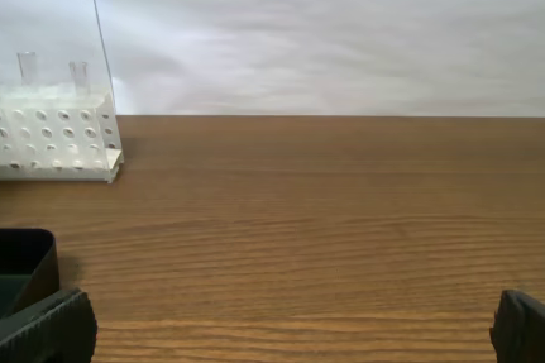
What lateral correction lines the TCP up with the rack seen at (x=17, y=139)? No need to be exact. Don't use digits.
left by thirty-one centimetres

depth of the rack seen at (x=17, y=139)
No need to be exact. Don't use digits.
forty-three centimetres

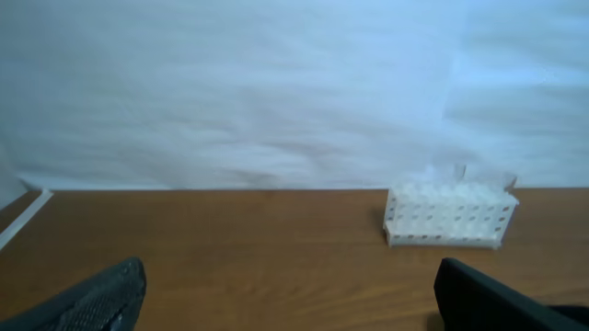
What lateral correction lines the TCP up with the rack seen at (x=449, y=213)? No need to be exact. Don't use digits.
right by twenty-four centimetres

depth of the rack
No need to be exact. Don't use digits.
forty-six centimetres

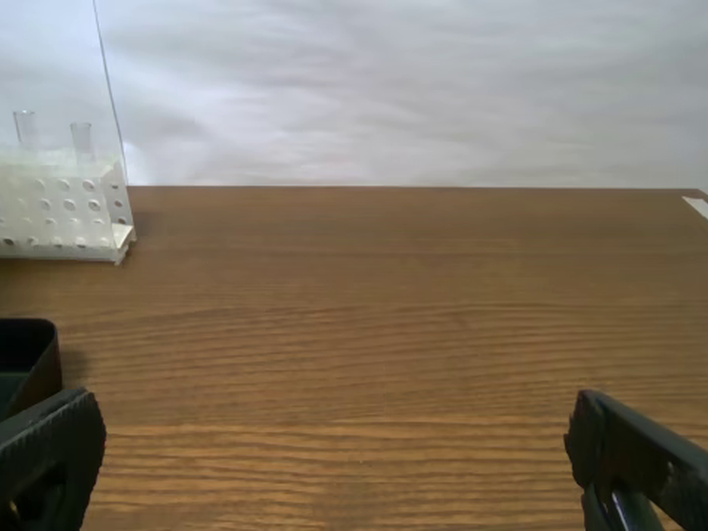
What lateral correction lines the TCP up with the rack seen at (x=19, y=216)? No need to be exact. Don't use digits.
left by thirty-one centimetres

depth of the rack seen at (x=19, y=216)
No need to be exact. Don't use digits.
forty-three centimetres

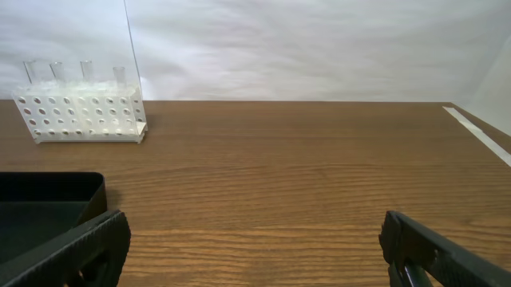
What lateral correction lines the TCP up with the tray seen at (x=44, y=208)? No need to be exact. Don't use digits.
left by twenty-seven centimetres

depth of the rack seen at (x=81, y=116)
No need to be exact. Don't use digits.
forty-three centimetres

